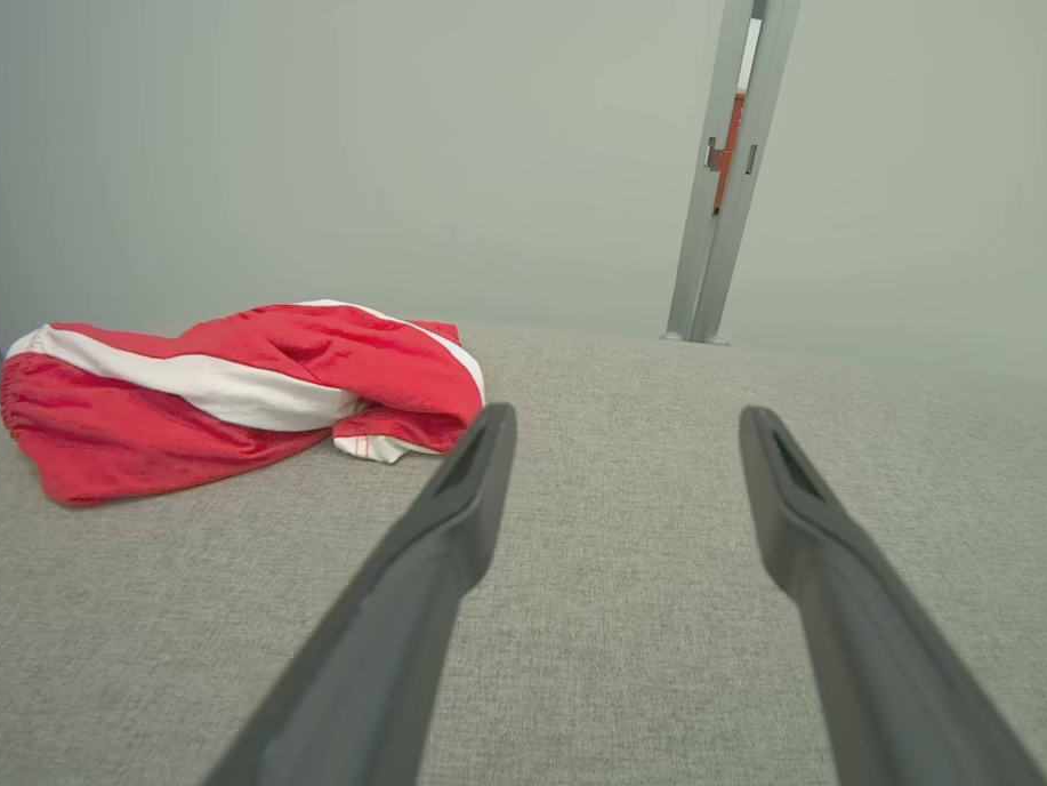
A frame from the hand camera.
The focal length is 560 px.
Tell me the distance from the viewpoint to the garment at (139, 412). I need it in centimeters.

25.9 cm

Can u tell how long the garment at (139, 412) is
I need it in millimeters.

232 mm

